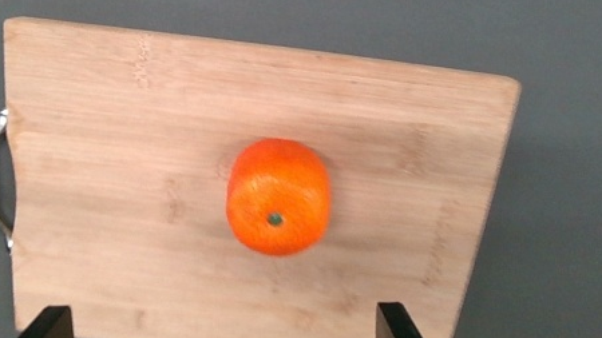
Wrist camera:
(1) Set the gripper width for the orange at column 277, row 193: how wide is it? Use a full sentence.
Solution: Edge to edge, the orange at column 277, row 193 spans 2.4 in.
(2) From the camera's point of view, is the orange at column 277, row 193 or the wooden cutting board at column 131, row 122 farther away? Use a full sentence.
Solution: Of the wooden cutting board at column 131, row 122 and the orange at column 277, row 193, the more remote from the camera is the wooden cutting board.
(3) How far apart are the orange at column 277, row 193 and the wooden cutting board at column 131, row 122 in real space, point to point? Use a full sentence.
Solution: Taking depth into account, the orange at column 277, row 193 and the wooden cutting board at column 131, row 122 are 4.5 in apart.
